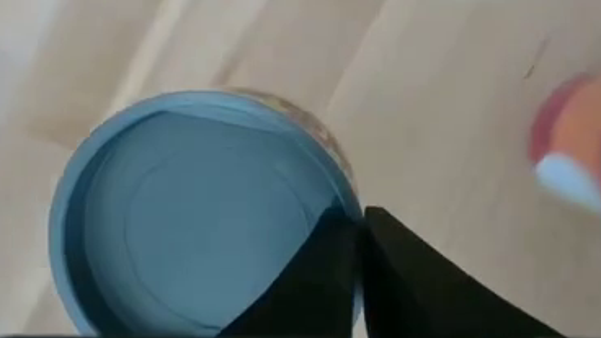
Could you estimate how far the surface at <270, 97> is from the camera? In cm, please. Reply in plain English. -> 25.4 cm.
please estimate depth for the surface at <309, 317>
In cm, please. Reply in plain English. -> The camera is 6.4 cm from the surface at <309, 317>.
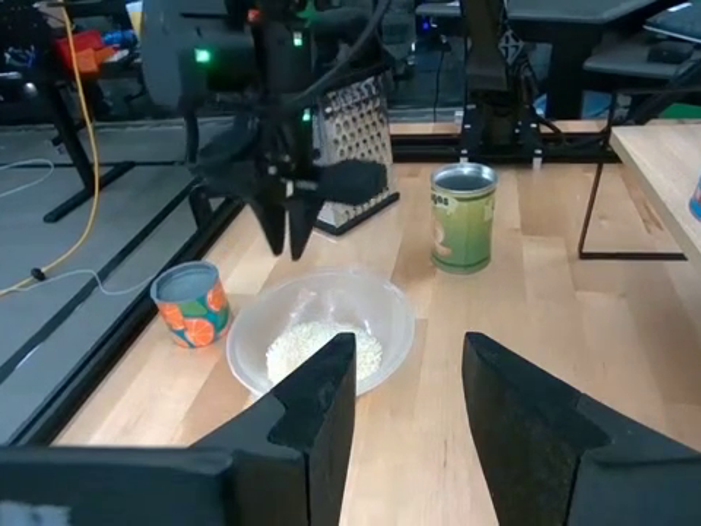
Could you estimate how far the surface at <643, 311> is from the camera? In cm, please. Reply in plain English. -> 42.8 cm.
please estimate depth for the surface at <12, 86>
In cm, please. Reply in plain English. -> The camera is 225.3 cm from the surface at <12, 86>.
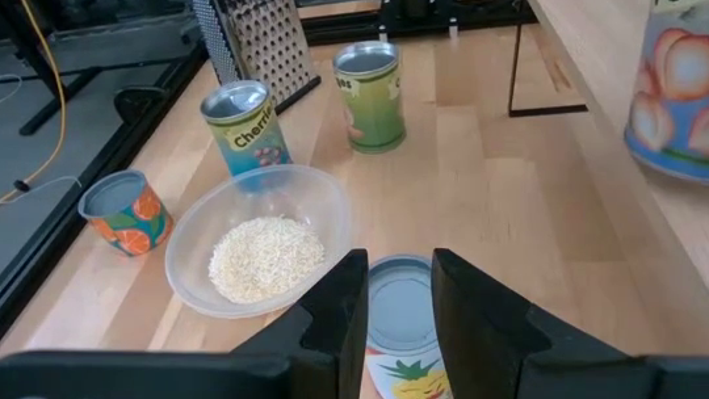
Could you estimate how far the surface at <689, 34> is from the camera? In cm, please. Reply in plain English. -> 14.4 cm.
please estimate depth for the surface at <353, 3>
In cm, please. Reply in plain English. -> The camera is 76.7 cm from the surface at <353, 3>.
